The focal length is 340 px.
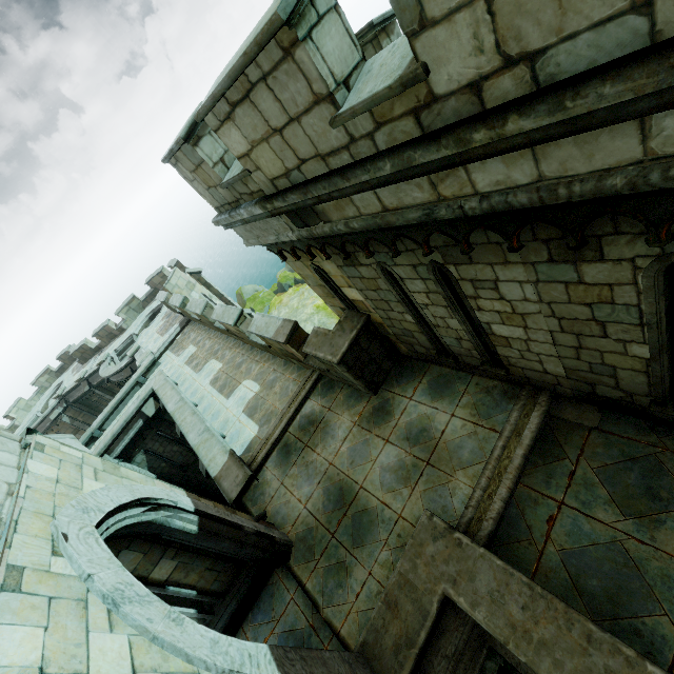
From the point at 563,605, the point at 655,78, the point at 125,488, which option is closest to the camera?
the point at 655,78

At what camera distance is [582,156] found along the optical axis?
85.8 inches

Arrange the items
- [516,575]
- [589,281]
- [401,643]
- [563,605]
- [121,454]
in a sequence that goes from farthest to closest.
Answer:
[121,454] → [401,643] → [516,575] → [563,605] → [589,281]

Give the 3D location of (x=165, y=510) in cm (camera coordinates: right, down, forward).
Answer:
(-252, 255, 497)

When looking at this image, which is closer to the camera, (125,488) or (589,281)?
(589,281)

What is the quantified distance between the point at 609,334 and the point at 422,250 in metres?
2.23

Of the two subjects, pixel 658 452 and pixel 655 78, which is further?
pixel 658 452

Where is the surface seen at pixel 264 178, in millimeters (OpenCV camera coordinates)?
(-966, -2122, 4512)

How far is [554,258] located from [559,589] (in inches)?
158

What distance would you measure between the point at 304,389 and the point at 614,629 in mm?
6996

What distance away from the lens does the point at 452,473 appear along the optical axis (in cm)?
566

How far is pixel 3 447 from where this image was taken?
13.1ft

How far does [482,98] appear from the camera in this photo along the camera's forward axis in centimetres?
222

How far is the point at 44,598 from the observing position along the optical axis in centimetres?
249

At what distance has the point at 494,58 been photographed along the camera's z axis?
201 centimetres

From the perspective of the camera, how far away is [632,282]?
3.02 metres

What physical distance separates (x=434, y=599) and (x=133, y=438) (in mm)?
16237

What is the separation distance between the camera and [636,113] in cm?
179

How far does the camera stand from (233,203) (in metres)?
5.79

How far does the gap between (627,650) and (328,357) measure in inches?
215

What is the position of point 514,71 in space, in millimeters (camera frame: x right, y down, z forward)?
(1057, -1584, 2008)

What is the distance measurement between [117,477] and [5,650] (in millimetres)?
3066
